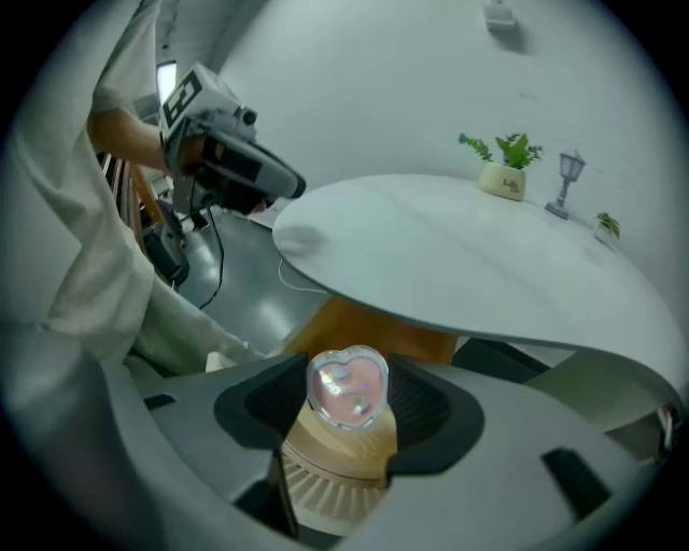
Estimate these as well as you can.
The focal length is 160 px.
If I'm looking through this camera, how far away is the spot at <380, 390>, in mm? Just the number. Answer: 93
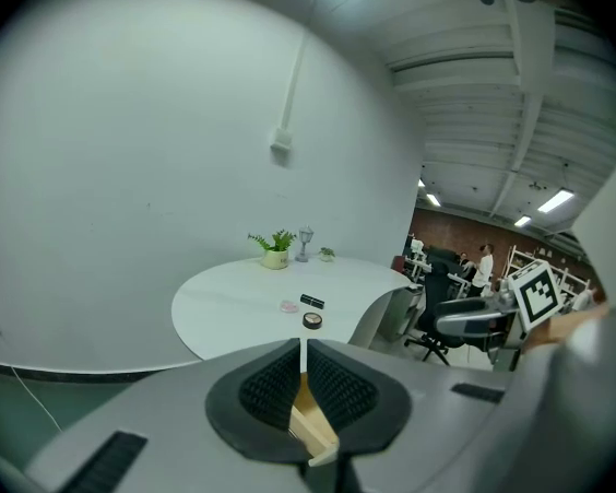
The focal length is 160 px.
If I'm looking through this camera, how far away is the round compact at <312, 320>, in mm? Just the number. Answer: 383
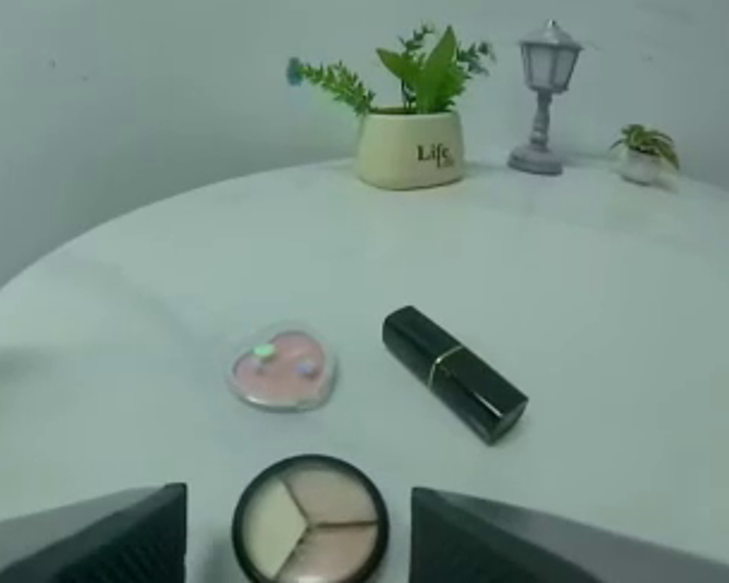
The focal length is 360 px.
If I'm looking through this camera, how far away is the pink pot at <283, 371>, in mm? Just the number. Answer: 170
